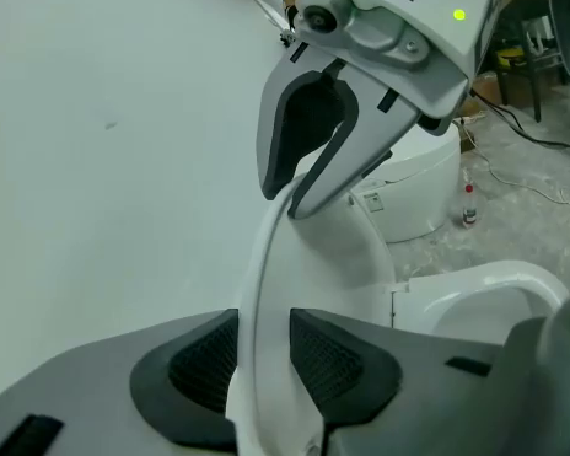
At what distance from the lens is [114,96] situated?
21.2 centimetres

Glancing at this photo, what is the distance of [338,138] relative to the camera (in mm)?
96

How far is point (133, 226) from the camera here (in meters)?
0.23

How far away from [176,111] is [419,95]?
1.454ft

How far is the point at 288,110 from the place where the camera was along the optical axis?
0.11m

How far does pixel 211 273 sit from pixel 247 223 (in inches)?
5.99

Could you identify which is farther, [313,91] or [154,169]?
[154,169]

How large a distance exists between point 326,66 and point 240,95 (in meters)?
0.59

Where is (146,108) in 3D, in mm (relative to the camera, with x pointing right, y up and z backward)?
(-270, 238, -267)

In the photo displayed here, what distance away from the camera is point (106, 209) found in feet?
0.65

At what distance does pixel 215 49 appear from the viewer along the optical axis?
48.3 centimetres

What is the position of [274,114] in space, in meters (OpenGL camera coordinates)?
(-0.006, 0.079, -0.117)

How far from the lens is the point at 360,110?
8.5cm

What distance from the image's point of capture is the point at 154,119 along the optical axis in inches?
10.99

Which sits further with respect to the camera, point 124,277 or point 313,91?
point 124,277

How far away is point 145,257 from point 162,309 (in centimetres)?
8.5

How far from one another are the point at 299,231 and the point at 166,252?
24.5 centimetres

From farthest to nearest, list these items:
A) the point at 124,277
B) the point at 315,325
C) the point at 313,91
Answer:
the point at 124,277, the point at 313,91, the point at 315,325

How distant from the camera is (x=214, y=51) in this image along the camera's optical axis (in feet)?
1.56

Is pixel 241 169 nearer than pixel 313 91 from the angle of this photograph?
No

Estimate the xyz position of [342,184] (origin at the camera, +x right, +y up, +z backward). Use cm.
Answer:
(3.3, 2.4, -10.3)

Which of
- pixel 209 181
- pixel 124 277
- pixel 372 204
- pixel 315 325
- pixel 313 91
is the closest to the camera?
pixel 315 325

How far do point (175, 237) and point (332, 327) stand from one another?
0.967 ft
